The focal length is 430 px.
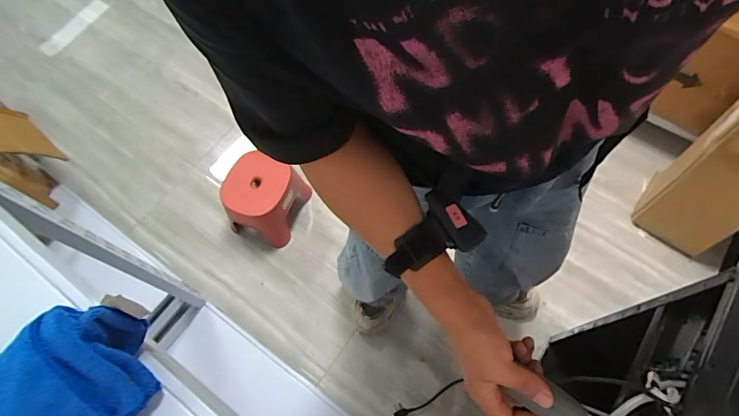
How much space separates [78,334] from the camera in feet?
1.03

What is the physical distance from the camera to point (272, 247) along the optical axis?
131.8cm

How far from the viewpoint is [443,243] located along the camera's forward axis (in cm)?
42.4

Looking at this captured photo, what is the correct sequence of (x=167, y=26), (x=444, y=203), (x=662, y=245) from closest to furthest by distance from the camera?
(x=444, y=203)
(x=662, y=245)
(x=167, y=26)

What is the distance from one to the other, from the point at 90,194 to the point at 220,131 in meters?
0.45

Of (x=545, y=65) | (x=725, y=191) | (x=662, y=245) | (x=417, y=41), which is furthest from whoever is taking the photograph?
(x=662, y=245)

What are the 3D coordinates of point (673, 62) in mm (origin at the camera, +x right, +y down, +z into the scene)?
(185, -88, 258)

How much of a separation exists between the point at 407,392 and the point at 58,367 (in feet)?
3.44

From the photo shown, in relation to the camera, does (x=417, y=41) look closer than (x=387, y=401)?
Yes

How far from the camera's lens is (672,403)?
0.51m

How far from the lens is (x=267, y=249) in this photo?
52.19 inches

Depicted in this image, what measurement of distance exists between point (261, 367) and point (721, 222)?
4.121 feet

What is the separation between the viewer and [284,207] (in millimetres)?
1233

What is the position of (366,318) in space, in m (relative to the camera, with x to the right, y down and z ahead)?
(-0.009, 0.303, 1.165)

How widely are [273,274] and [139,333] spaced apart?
3.170 ft

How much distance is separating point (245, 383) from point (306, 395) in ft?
0.55

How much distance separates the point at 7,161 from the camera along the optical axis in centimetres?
113.5

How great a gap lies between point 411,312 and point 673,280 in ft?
2.54

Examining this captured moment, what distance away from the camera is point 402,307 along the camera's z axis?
3.985 ft

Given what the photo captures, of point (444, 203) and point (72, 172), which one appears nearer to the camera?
point (444, 203)

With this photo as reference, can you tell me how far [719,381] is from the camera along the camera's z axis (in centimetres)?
45.8

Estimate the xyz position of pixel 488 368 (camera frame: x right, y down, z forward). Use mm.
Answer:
(104, 140, 371)

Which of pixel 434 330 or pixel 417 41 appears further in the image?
pixel 434 330
